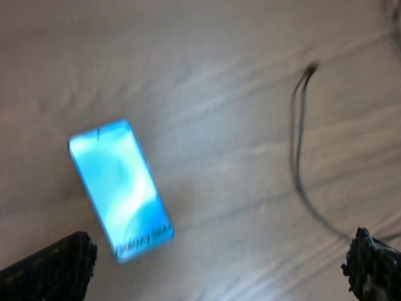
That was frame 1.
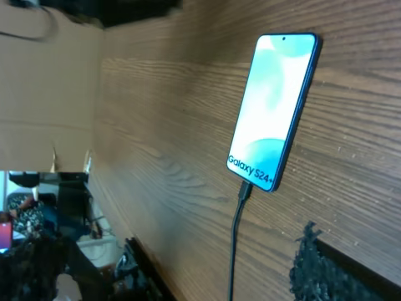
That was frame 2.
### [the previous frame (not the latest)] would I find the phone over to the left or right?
left

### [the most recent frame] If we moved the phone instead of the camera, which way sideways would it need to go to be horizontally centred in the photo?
left

